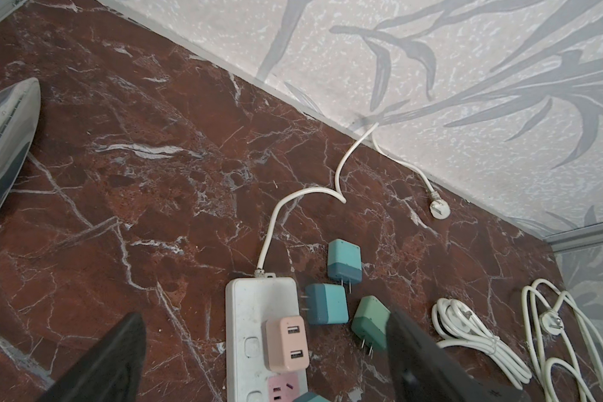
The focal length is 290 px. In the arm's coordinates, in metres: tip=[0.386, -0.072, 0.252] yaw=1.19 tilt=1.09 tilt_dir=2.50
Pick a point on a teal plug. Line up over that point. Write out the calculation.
Teal plug: at (371, 318)
Where the gripper would land: (155, 348)
Offset right in the picture ≈ 0.251 m
Offset up in the picture ≈ 0.030 m
Picture right, in the arm's axes = (cos(yaw), sin(yaw)) = (cos(1.19), sin(1.19)) = (0.372, 0.928)
Picture up, in the arm's axes = (-sin(yaw), cos(yaw)) = (-0.928, 0.372)
Move = offset right * picture right + offset up * picture up = 0.251 * (0.372, 0.928) + 0.030 * (-0.928, 0.372) = (0.066, 0.244) m
New position = tip + move = (0.386, -0.072) + (0.066, 0.244) = (0.452, 0.172) m
Length of the move = sqrt(0.066^2 + 0.244^2) = 0.253 m
Lined up to begin with (within 0.02 m)? 0.253 >= 0.02, so no
